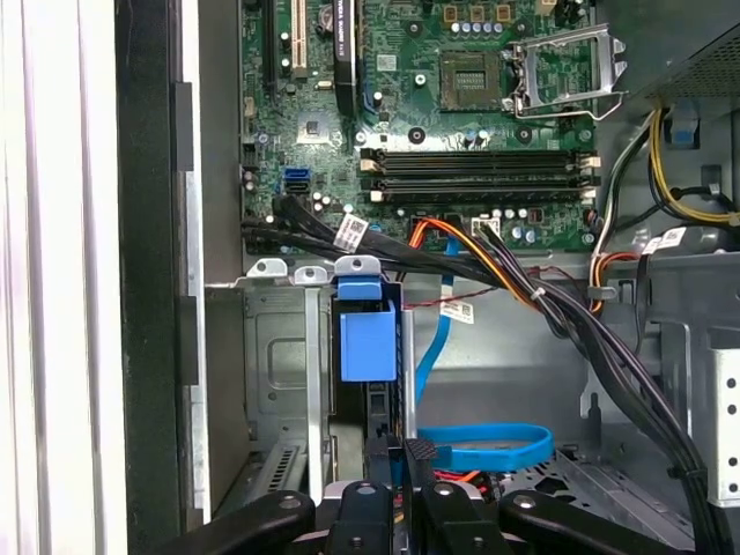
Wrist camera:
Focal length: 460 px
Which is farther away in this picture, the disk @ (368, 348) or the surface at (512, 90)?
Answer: I'd go with the surface at (512, 90).
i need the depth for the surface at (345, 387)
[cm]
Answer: 17.9 cm or so.
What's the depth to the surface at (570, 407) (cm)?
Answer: 33.7 cm from the camera.
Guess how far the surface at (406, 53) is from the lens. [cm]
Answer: 31.8 cm or so.
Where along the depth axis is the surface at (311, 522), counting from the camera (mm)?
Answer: Its depth is about 97 mm.
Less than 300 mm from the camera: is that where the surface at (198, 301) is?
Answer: yes
